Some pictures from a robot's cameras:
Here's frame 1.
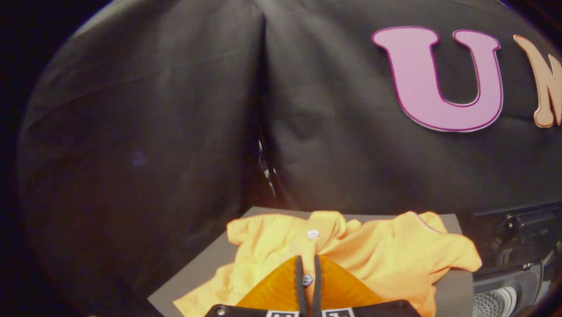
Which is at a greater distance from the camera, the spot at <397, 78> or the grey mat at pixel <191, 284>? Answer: spot at <397, 78>
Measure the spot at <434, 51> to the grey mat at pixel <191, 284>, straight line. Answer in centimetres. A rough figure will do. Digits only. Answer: 66
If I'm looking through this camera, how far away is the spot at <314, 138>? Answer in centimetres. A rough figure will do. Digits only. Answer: 53
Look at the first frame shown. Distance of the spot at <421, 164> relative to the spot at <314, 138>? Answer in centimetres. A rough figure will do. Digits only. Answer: 29
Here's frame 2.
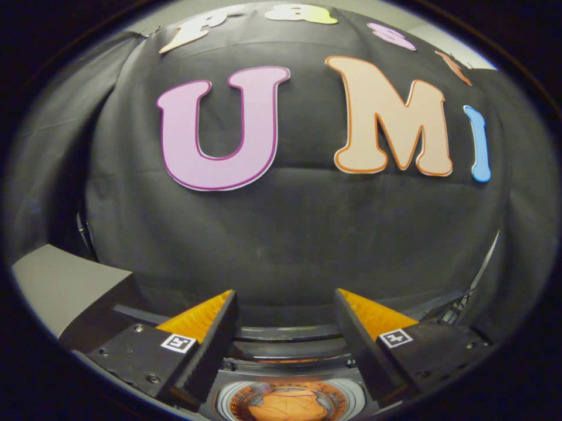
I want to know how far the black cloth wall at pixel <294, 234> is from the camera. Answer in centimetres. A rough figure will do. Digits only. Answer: 37
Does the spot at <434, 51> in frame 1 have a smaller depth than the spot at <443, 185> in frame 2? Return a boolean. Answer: true
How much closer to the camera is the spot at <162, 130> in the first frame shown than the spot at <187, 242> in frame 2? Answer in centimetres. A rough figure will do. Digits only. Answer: 9
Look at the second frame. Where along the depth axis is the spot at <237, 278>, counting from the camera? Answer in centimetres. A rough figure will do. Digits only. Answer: 40
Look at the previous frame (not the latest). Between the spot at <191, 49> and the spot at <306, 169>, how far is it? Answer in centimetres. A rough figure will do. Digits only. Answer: 49
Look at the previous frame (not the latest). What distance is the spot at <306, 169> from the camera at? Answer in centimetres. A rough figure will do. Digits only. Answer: 59
